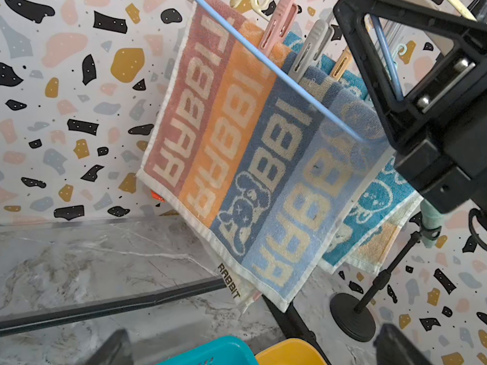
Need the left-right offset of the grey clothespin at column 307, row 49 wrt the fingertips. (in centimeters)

Estimate: 4.8 centimetres right.

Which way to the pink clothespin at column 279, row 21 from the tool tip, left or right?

Right, as far as I can tell.

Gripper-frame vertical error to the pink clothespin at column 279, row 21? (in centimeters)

Go 5.3 centimetres up.

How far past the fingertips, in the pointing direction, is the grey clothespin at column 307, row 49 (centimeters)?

Still 23.6 centimetres.

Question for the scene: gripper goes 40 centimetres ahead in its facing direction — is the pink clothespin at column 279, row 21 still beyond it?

No

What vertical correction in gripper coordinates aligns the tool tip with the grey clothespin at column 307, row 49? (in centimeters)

Move 3.3 centimetres up.

